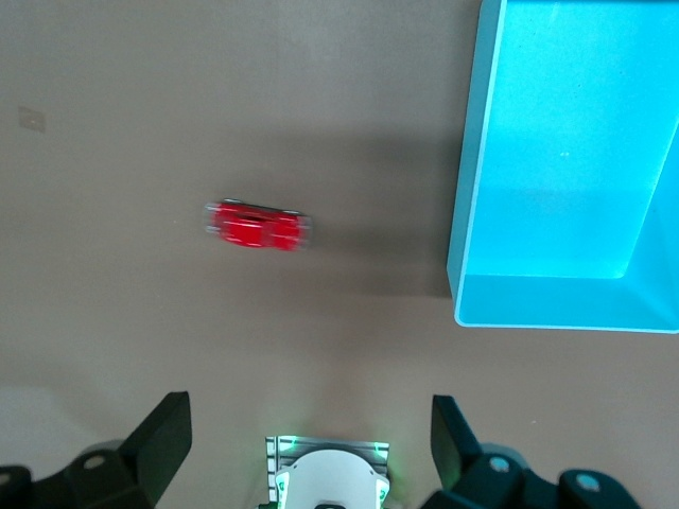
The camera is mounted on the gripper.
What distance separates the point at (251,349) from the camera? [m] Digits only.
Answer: 0.576
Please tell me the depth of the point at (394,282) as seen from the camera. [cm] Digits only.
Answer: 52.3
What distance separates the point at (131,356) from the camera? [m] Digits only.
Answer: 0.591
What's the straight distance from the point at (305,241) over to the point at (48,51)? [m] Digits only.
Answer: 0.337
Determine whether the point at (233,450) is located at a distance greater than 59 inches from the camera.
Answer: no
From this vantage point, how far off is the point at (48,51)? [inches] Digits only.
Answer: 16.8
